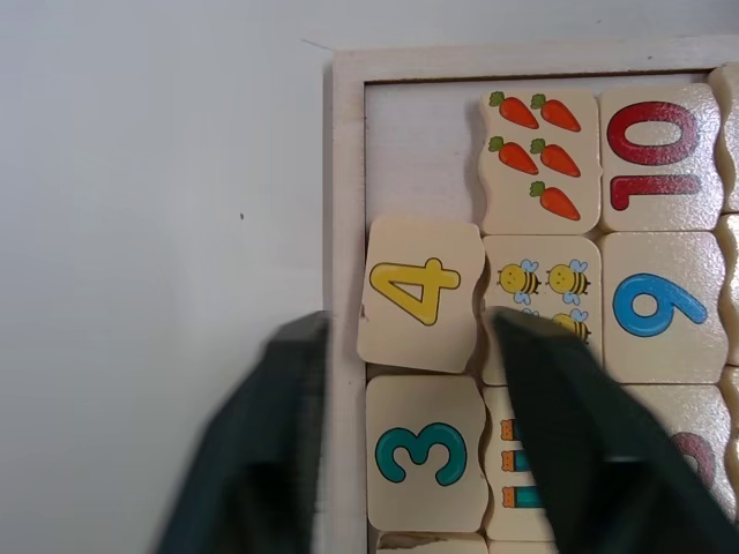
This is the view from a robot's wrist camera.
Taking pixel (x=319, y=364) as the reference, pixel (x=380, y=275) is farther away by 2.7 centimeters.
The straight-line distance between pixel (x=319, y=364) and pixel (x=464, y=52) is 8.7 centimeters.
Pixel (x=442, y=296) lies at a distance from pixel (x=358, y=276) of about 2.1 centimeters.
